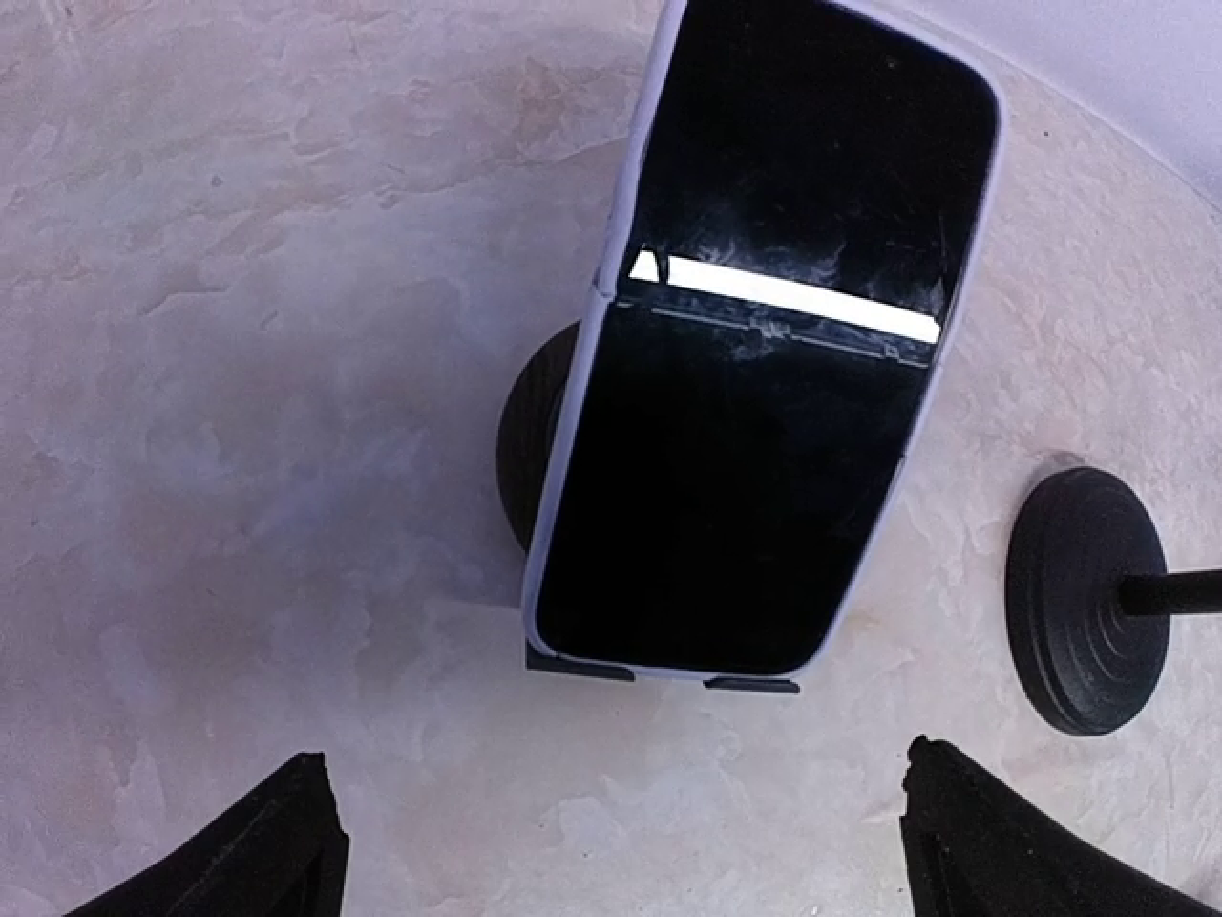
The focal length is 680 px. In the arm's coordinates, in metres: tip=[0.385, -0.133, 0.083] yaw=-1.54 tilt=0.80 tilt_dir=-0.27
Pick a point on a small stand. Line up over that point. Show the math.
Small stand: at (1093, 597)
Where the gripper would land: (537, 741)
Offset right in the picture ≈ 0.206 m
Offset up in the picture ≈ 0.028 m
Picture right, in the arm's axes = (cos(yaw), sin(yaw)) = (cos(-1.54), sin(-1.54)) = (0.031, -1.000)
Picture up, in the arm's axes = (-sin(yaw), cos(yaw)) = (1.000, 0.031)
Move = offset right × picture right + offset up × picture up = 0.206 × (0.031, -1.000) + 0.028 × (1.000, 0.031) = (0.034, -0.205) m
Target = tip + move = (0.385, -0.133) + (0.034, -0.205) = (0.419, -0.338) m
Length of the move = √(0.034² + (-0.205)²) = 0.208 m
Lined up already (within 0.02 m)? 0.208 ≥ 0.02, so no
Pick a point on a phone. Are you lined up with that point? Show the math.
Phone: at (812, 144)
Where the gripper would land: (537, 741)
Offset right in the picture ≈ 0.031 m
Offset up in the picture ≈ 0.107 m
Picture right, in the arm's axes = (cos(yaw), sin(yaw)) = (cos(-1.54), sin(-1.54)) = (0.031, -1.000)
Picture up, in the arm's axes = (-sin(yaw), cos(yaw)) = (1.000, 0.031)
Move = offset right × picture right + offset up × picture up = 0.031 × (0.031, -1.000) + 0.107 × (1.000, 0.031) = (0.108, -0.028) m
Target = tip + move = (0.385, -0.133) + (0.108, -0.028) = (0.493, -0.161) m
Length of the move = √(0.108² + (-0.028)²) = 0.112 m
Lined up (within 0.02 m)? 0.112 ≥ 0.02, so no
